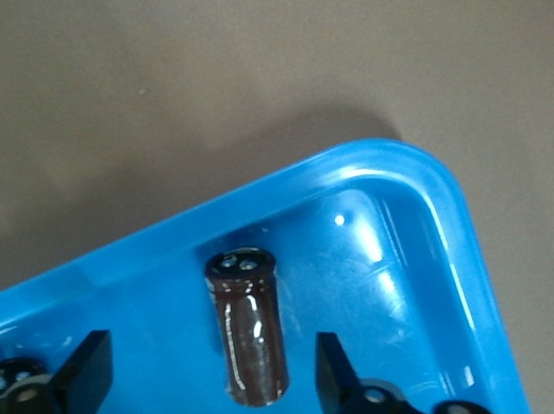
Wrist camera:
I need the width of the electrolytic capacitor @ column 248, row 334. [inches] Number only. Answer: 1.0
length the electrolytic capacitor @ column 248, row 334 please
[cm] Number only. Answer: 6.9
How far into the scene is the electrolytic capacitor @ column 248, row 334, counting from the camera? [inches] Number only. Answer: 6.5
